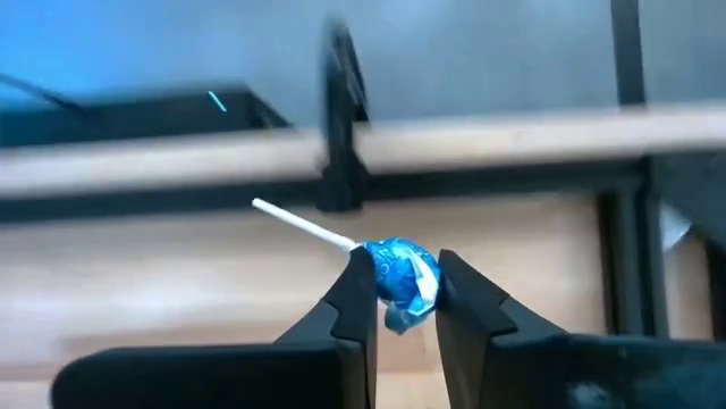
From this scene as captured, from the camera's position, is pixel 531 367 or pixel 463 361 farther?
pixel 463 361

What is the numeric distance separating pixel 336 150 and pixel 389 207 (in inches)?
2.11

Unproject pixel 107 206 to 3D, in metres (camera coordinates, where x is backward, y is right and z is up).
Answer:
(-0.228, -0.164, -0.001)

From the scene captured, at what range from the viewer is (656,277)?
7.91 inches

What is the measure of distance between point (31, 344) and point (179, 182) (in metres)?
0.15

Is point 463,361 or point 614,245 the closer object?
point 463,361

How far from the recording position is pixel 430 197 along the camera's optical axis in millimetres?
206

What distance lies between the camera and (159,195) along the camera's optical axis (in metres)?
0.22

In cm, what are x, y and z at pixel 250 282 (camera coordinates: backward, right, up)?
(-23.0, -7.5, -4.8)

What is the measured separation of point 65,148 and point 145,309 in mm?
123

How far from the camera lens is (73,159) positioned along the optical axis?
0.24 metres

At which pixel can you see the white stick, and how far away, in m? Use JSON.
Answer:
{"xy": [302, 225], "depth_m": 0.225}

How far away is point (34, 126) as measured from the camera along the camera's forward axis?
249 millimetres

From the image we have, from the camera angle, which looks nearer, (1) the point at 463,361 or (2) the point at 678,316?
(1) the point at 463,361

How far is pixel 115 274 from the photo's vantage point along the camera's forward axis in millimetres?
236

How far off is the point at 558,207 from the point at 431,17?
14.5 centimetres

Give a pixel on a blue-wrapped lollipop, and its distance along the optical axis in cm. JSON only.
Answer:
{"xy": [399, 278], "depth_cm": 9.3}

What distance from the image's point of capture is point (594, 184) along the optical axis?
19.7 centimetres

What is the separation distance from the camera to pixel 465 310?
71 millimetres
